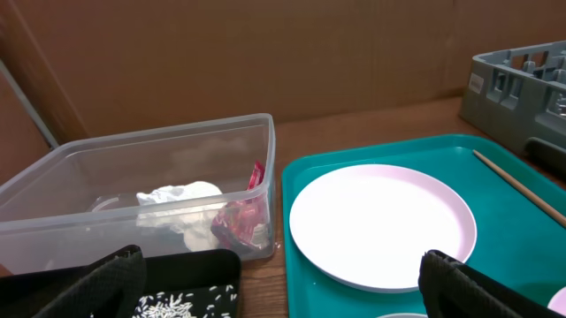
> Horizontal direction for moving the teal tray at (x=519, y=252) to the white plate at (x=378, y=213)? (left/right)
Left
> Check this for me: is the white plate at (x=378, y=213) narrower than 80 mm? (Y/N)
N
